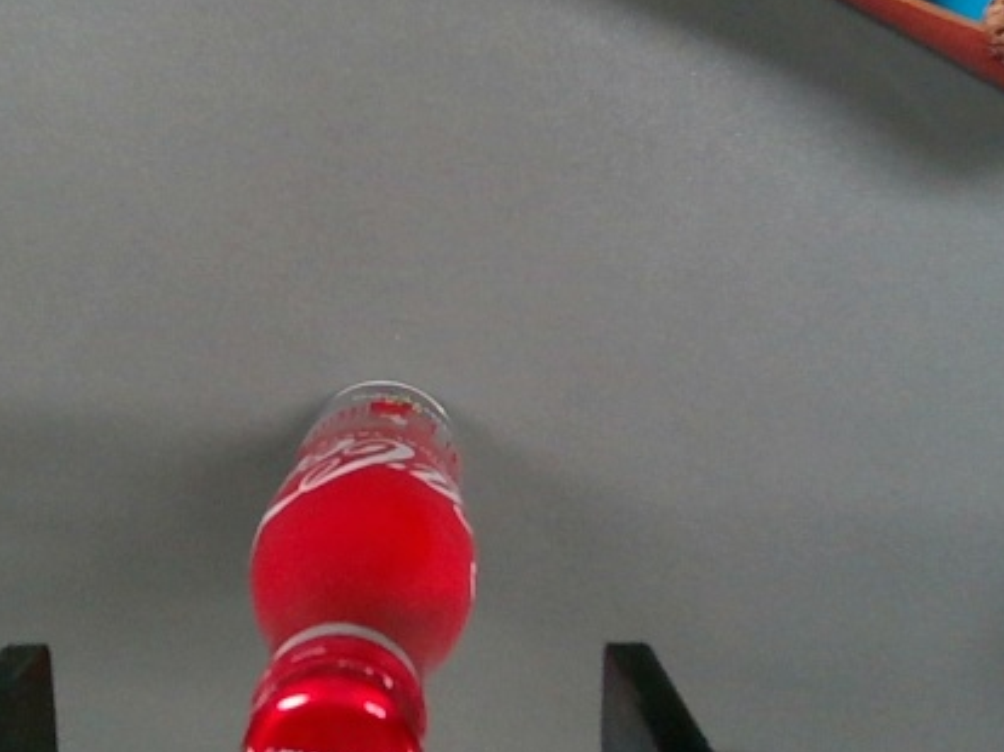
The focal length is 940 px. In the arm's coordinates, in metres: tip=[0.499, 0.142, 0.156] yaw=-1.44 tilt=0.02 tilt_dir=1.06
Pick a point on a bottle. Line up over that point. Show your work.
Bottle: at (364, 580)
Spot straight below the gripper: (319, 661)
Offset right in the picture ≈ 0.006 m
Offset up in the picture ≈ 0.000 m
Picture right, in the arm's axes = (cos(yaw), sin(yaw)) = (cos(-1.44), sin(-1.44)) = (0.130, -0.991)
Picture up, in the arm's axes = (-sin(yaw), cos(yaw)) = (0.991, 0.130)
Move = offset right · picture right + offset up · picture up = 0.006 · (0.130, -0.991) + 0.000 · (0.991, 0.130) = (0.001, -0.006) m
Goal = tip + move = (0.499, 0.142) + (0.001, -0.006) = (0.500, 0.136) m
Distance to move = √(0.001² + (-0.006)²) = 0.006 m
Already lined up (within 0.02 m)? 0.006 < 0.02, so yes
